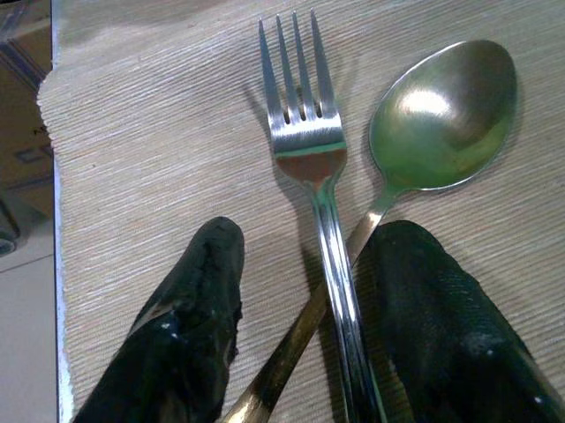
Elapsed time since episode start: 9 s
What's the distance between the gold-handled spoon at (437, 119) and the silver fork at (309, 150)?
43 mm
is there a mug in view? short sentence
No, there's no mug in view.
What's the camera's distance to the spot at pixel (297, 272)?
102 mm
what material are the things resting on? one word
Cloth
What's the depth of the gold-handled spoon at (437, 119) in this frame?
115 mm
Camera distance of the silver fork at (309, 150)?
115 mm
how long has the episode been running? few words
9 seconds
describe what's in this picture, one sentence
A metal fork lies across the handle of a spoon on a beige ribbed cloth, with two black gripper fingers reaching in from the bottom.
